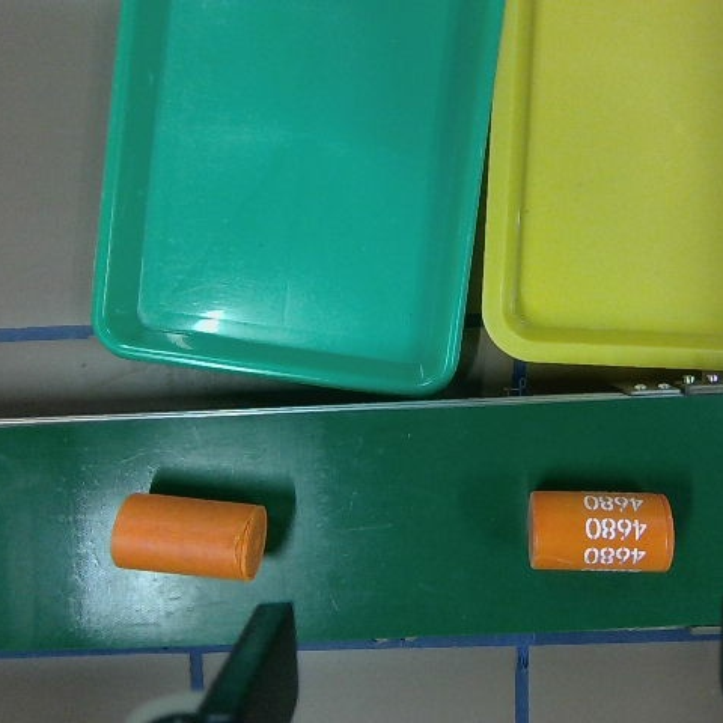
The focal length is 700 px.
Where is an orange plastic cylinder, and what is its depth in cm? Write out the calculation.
Position in the image: (580, 530)
Endpoints: (529, 529), (673, 533)
Size in the image = √((673 - 529)² + (533 - 529)²) = 144 px
Actual size ≈ 8.5 cm
Depth = focal length × actual size / size in the image = 700 × 8.5 / 144 = 41.3 cm
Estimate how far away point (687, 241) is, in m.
0.490
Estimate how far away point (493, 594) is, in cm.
44.3
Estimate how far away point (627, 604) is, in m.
0.444
